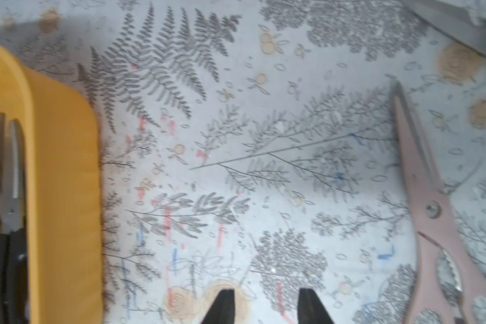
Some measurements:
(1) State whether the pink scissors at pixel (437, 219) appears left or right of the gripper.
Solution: right
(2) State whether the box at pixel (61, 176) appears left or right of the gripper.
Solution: left
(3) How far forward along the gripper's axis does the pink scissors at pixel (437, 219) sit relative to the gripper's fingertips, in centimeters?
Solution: roughly 7.0cm
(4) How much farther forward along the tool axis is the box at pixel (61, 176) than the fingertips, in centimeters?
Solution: roughly 8.0cm
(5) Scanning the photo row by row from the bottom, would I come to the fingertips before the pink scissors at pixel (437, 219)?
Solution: yes
